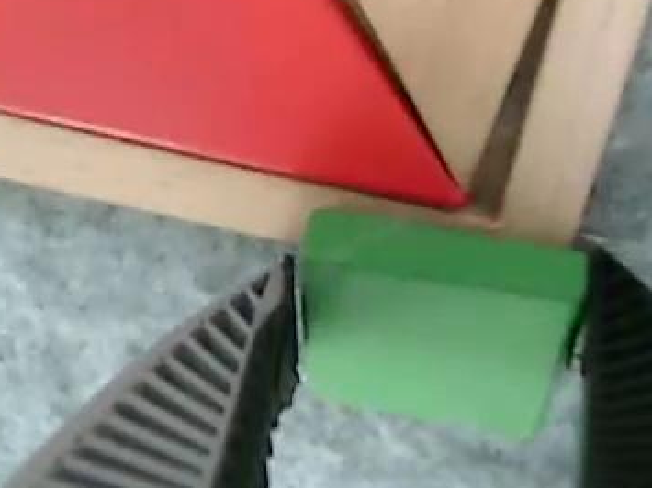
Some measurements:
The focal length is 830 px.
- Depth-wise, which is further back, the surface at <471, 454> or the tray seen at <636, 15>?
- The surface at <471, 454>, I'd say.
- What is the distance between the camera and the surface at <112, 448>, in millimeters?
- Depth: 91 mm.
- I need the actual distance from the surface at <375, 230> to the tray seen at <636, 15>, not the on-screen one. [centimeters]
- I get 4.2 cm.
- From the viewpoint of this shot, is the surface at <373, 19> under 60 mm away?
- No
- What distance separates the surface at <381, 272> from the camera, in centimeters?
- Approximately 10.7 cm.
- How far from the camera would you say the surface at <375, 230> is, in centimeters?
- The depth is 10.8 cm.
